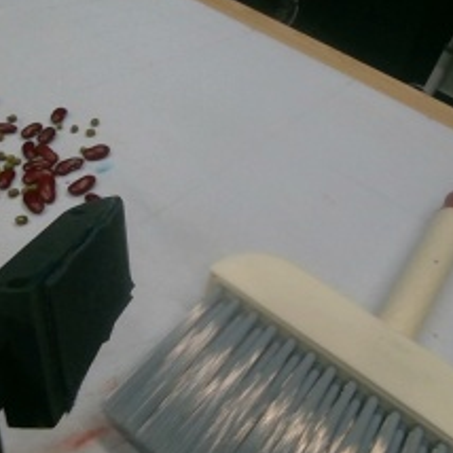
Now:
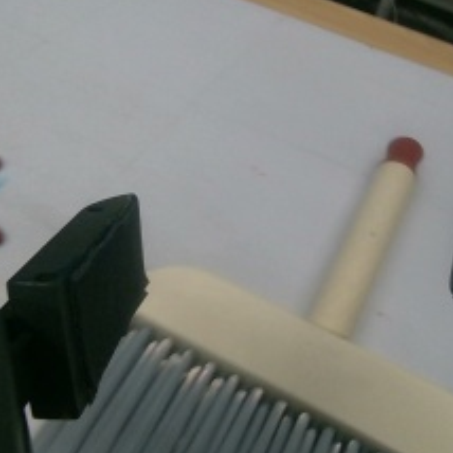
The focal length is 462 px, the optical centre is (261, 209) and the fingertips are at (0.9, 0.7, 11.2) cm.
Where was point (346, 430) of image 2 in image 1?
[410, 417]
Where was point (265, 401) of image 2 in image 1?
[337, 381]
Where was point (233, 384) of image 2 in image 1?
[309, 361]
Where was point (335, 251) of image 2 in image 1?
[396, 274]
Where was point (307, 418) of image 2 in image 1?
[375, 402]
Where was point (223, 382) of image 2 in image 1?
[300, 358]
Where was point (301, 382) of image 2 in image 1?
[372, 367]
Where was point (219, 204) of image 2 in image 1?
[293, 218]
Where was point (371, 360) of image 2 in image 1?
[433, 360]
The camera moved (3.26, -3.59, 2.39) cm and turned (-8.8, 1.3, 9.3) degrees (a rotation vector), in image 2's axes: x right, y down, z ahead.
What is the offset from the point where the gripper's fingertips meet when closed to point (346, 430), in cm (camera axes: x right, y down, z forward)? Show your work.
Same point in image 1: (410, 417)
Lens distortion: small
With the camera's turn undone = (410, 417) rotated by (8.8, -1.3, -9.3) degrees = (416, 312)
Disparity in y = 312 - 430 = -118 px
Pixels from centre = 312 - 209 = 103 px
Depth = (focal length × move down - pixels from centre × move ahead) / disparity = (462 × (-3.59) - 103 × 2.39) / (-118) = (-1658.58 - 246.17) / (-118) = -1904.75 / (-118) = 16.1 cm
Right of the camera = (x - centre x) × depth / focal length = (346 - 261) × 16.1 / 462 = 3.0 cm
Down from the camera = (y - centre y) × depth / focal length = (430 - 209) × 16.1 / 462 = 7.7 cm
From the fingertips = (right, down, depth) - fingertips = (3.0, 7.7, 16.1) - (0.9, 0.7, 11.2) = (2.1, 7.0, 4.9) cm
Between the fingers? no
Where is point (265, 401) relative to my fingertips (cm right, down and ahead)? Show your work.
Same point in image 1: (337, 381)
Lens distortion: small
With the camera's turn undone = (337, 381) rotated by (8.8, -1.3, -9.3) degrees = (343, 291)
Disparity in y = 291 - 401 = -110 px
Pixels from centre = 291 - 209 = 82 px
Depth = (focal length × move down - pixels from centre × move ahead) / disparity = (462 × (-3.59) - 82 × 2.39) / (-110) = (-1658.58 - 195.98) / (-110) = -1854.56 / (-110) = 16.9 cm
Right of the camera = (x - centre x) × depth / focal length = (265 - 261) × 16.9 / 462 = 0.1 cm
Down from the camera = (y - centre y) × depth / focal length = (401 - 209) × 16.9 / 462 = 7.0 cm
From the fingertips = (right, down, depth) - fingertips = (0.1, 7.0, 16.9) - (0.9, 0.7, 11.2) = (-0.8, 6.3, 5.7) cm
Between the fingers? no
